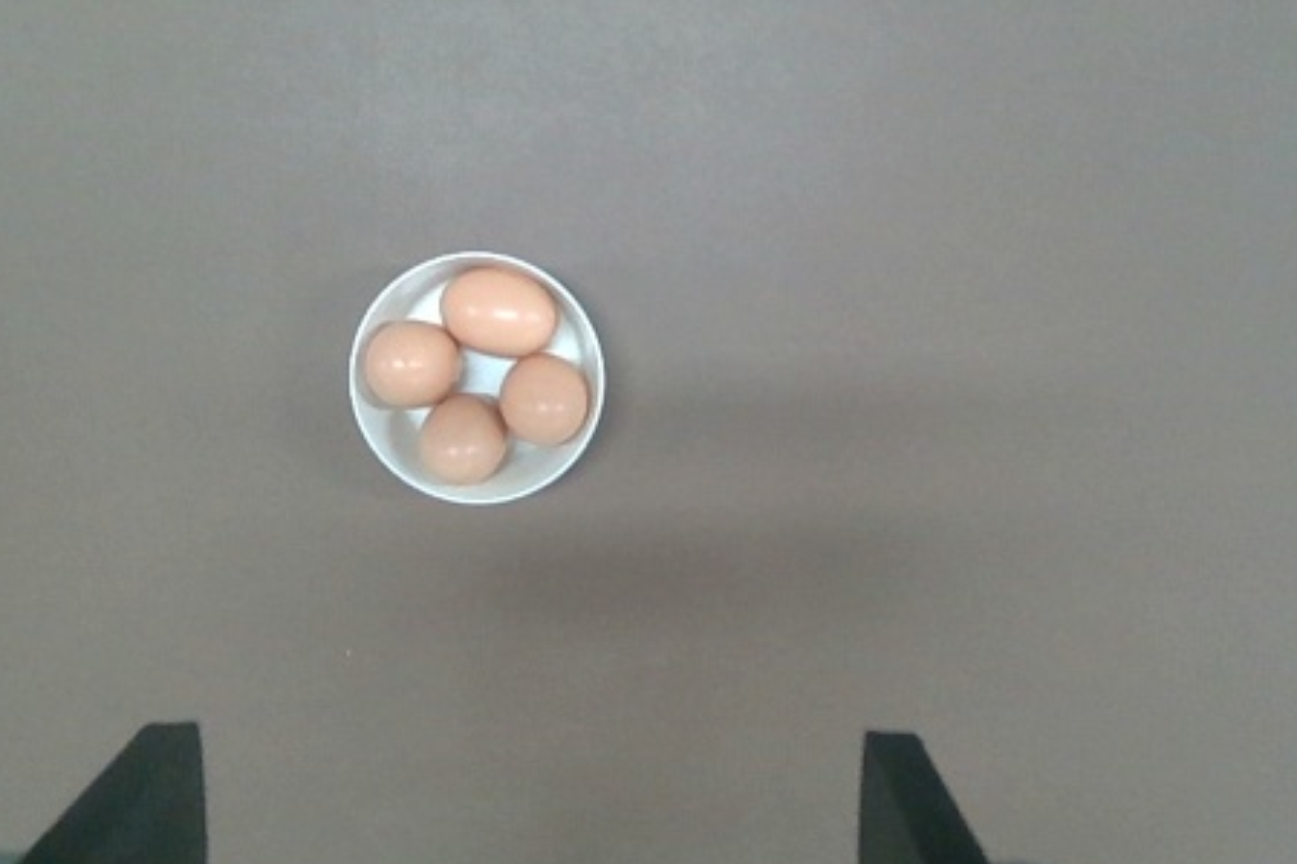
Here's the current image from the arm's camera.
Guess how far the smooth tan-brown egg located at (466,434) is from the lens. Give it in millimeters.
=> 526 millimeters
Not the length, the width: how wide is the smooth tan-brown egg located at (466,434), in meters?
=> 0.041 meters
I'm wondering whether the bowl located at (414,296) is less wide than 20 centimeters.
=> yes
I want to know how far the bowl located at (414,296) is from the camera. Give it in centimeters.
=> 54.5 centimeters
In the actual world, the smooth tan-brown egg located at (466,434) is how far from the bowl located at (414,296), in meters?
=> 0.074 meters
